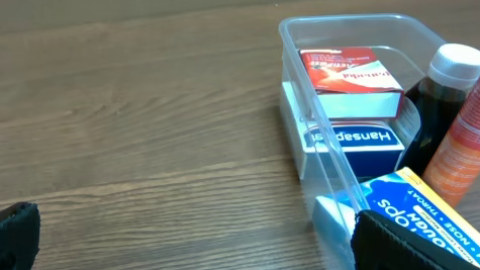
The forward distance from the fingertips along the approach axis to the container at 403,43 is 24.4 cm.
The arm brings its fingertips to the white cap at 460,63 by translating the gripper 18.2 cm right, 0.0 cm up and 14.3 cm forward.
To grasp the container at 403,43, the jaws have to slide right.
